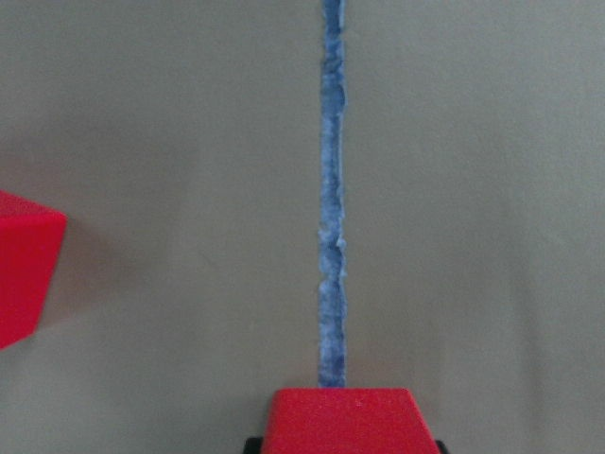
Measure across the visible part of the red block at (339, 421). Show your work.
Actual size ~ 4.7 cm
Edge pixels: (268, 421), (423, 421)
Size in the image = 423 - 268 = 155 px
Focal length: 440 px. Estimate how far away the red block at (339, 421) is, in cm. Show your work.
Depth = focal length * actual size / size in the image = 440 * 4.7 / 155 = 13.3 cm
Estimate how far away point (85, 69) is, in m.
0.158
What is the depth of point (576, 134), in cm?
15.3
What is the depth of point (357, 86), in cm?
15.4
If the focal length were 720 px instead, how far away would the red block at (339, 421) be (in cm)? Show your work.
Depth = focal length * actual size / size in the image = 720 * 4.7 / 155 = 21.8 cm
